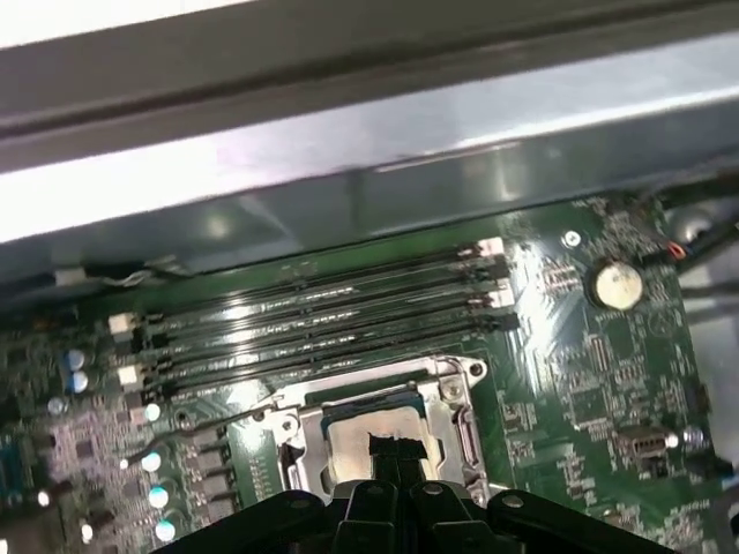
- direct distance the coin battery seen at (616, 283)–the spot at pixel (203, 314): 18 centimeters
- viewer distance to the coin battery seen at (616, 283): 19 centimeters
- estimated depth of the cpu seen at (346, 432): 19 centimeters
